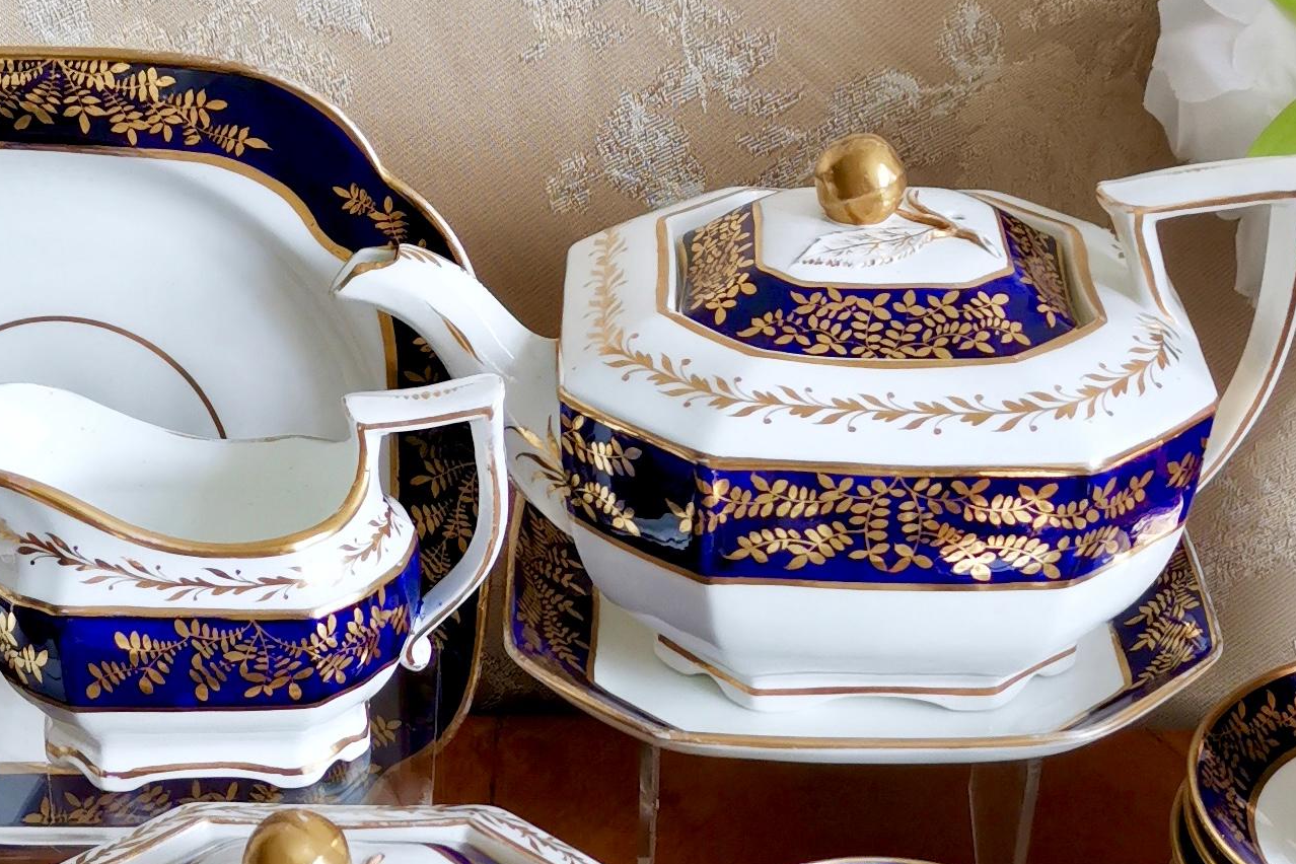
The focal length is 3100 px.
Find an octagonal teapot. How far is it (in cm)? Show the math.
Pixel: (870, 416)
Opposite edges: (344, 290), (1271, 384)
Apparent size = √((1271 - 344)² + (384 - 290)²) = 932 px
Physical size ≈ 20.2 cm
Depth = focal length × physical size / apparent size = 3100 × 20.2 / 932 = 67.2 cm
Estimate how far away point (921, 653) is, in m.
0.690
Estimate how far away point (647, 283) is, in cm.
68.4
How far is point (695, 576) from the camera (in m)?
0.673
